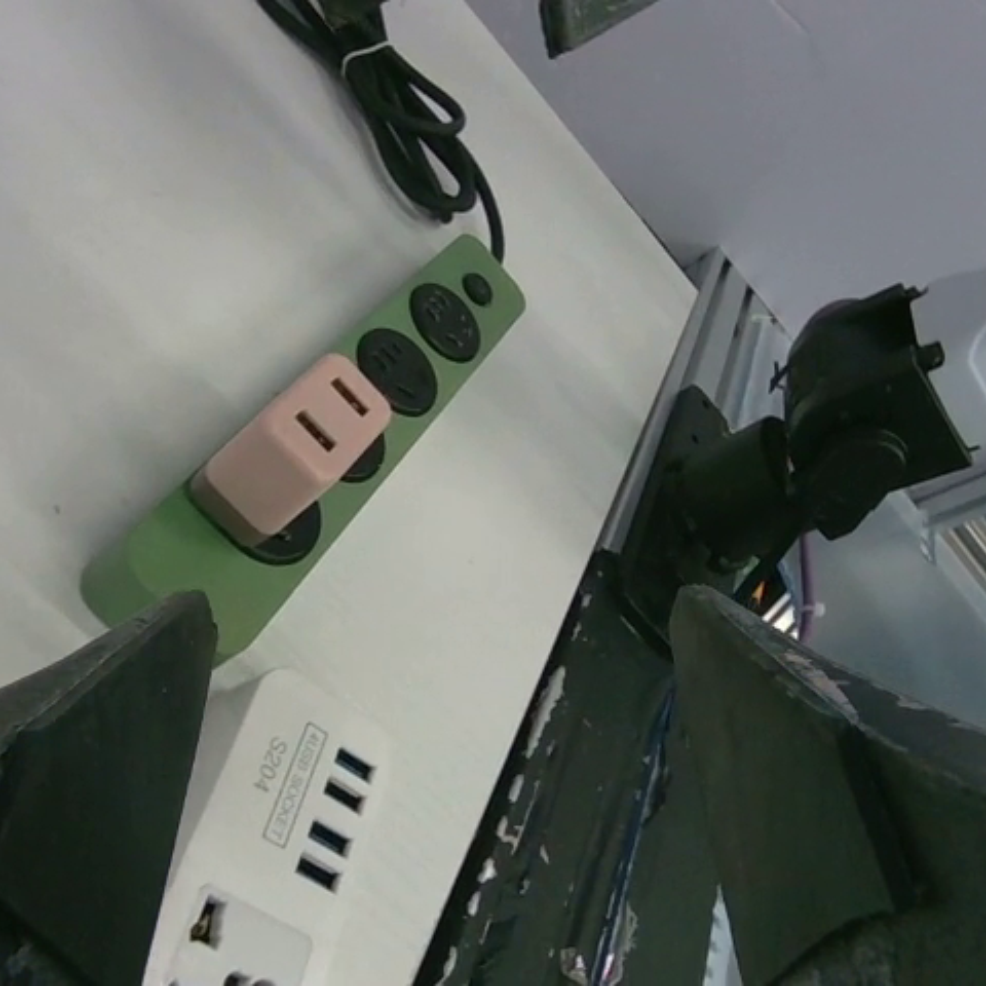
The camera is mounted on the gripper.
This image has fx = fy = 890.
Does the plug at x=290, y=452 have to move farther from or closer to the camera to get to the green power strip?
farther
For a robot that picked up the green power strip, which way would it carry it to reach the plug, left or right in the frame?
left
Hey, quick question: would the plug be narrow enough for the gripper if the fingers open to 10mm?
no
